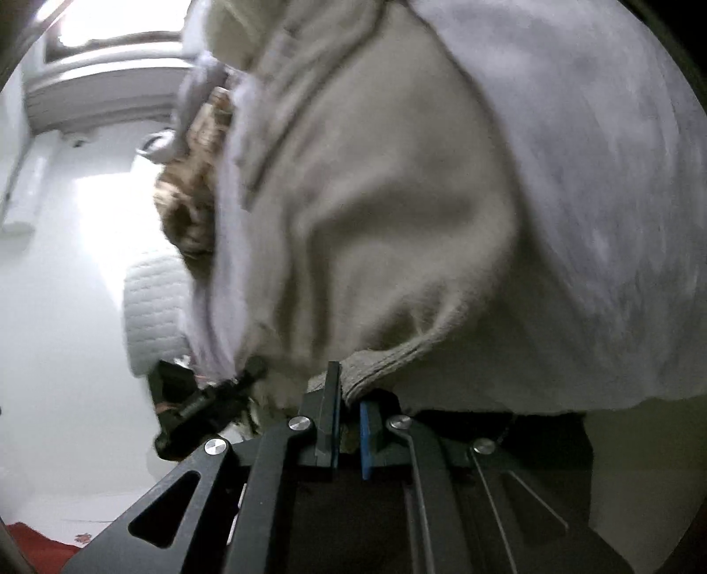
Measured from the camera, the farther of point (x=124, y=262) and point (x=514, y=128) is point (x=124, y=262).
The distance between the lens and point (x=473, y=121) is 10.9 cm.
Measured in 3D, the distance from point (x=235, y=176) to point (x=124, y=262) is 119.1 cm.
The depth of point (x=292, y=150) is 26.6 cm.
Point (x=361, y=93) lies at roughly 16.7 cm from the camera.
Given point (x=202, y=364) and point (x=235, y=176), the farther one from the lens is point (x=202, y=364).
